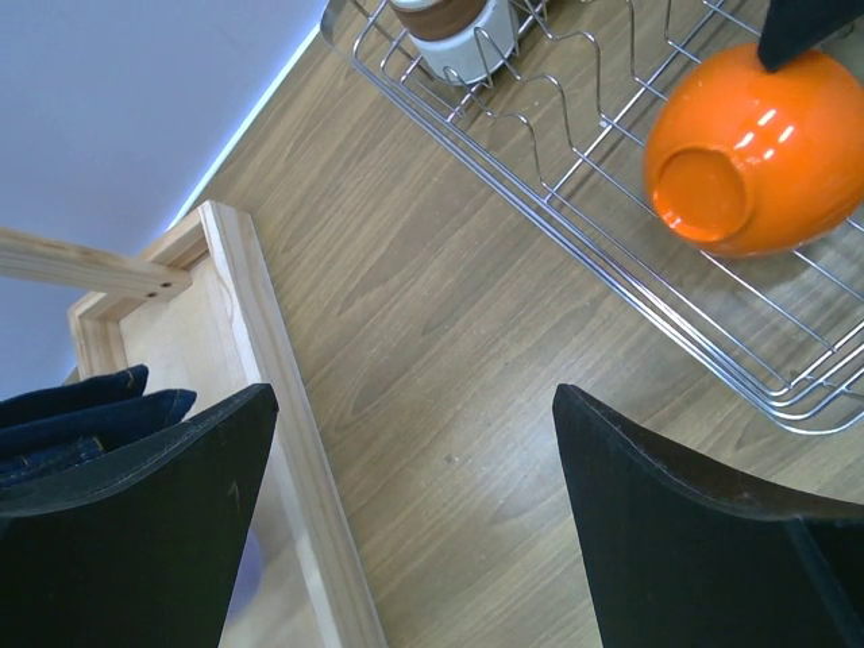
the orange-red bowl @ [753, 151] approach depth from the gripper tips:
0.14 m.
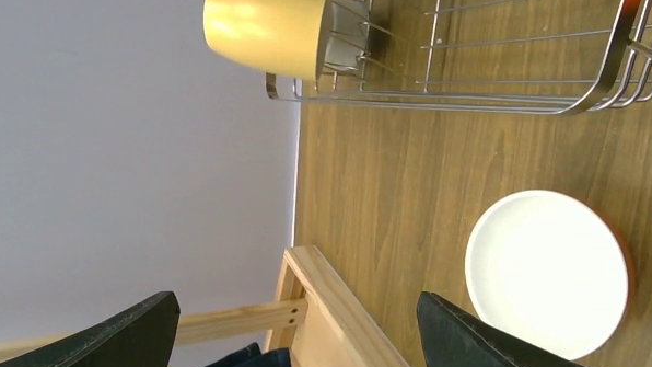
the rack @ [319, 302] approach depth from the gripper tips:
0.23 m.
